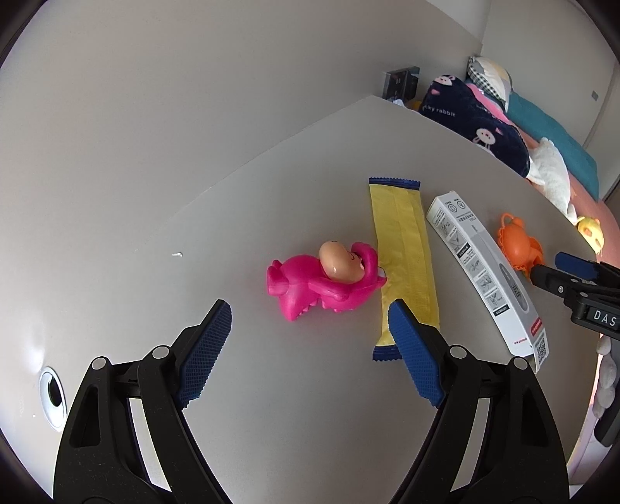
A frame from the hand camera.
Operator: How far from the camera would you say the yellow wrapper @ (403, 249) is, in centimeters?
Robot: Looks like 15.6 cm.
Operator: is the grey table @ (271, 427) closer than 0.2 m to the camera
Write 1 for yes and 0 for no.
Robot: 1
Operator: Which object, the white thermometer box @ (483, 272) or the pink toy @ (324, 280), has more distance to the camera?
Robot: Probably the white thermometer box.
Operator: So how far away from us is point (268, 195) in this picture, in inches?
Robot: 7.9 in, roughly.
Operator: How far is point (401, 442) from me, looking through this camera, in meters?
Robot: Maybe 0.100 m.
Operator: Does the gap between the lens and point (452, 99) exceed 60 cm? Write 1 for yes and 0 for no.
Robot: 0
